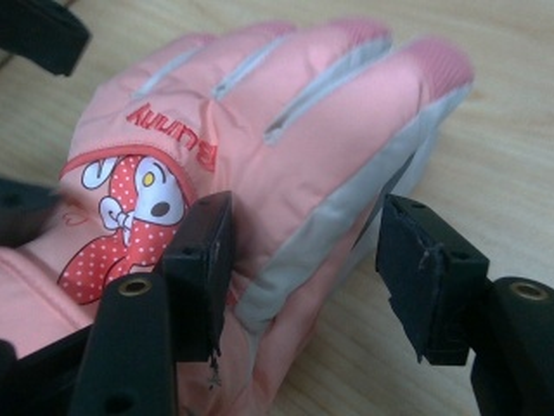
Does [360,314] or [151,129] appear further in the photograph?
[360,314]

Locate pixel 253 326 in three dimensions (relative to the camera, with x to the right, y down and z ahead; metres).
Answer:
(-0.006, 0.030, 0.095)

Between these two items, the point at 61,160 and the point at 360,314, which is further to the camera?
the point at 61,160

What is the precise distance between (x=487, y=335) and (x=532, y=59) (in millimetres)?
190

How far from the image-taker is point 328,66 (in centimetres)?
9.5

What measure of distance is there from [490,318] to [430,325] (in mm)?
12

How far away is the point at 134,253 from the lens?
8.1cm

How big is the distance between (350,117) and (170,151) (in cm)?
4.3

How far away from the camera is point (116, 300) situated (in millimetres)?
62

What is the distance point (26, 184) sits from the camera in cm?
8.7

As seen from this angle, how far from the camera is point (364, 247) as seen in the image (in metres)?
0.148

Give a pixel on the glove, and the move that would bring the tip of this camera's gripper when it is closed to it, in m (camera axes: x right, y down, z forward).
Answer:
(283, 148), offset (-0.005, -0.020, -0.025)

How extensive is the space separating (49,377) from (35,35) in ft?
0.402

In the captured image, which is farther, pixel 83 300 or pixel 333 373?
pixel 333 373

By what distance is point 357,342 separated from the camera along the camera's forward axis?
145 millimetres

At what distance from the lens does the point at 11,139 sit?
0.209m

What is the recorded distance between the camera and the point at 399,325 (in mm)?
146

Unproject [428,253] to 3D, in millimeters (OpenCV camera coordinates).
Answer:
(30, 9, 75)
